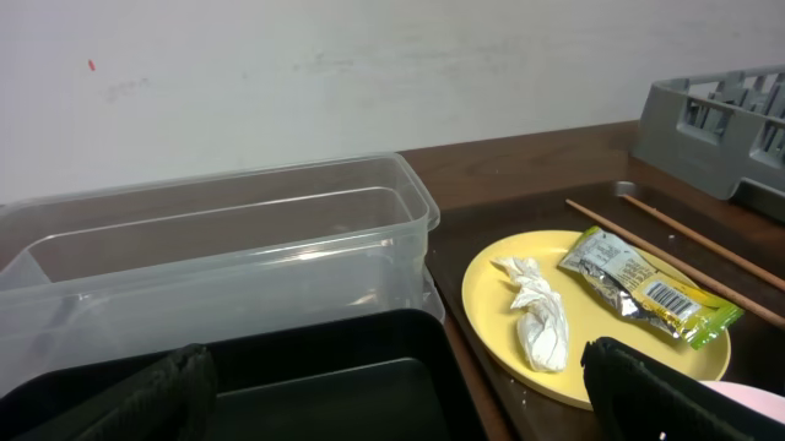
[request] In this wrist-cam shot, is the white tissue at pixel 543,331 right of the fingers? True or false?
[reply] True
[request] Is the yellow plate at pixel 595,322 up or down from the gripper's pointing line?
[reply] Down
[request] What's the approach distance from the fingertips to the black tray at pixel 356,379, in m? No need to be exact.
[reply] 0.13m
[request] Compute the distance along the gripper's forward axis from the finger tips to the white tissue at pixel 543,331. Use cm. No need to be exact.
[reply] 14cm
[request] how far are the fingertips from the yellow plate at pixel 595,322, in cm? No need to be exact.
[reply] 26cm
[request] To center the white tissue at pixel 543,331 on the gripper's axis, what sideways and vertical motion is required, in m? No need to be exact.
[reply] Right by 0.10m, down by 0.11m
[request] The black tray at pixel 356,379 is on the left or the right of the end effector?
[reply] Left
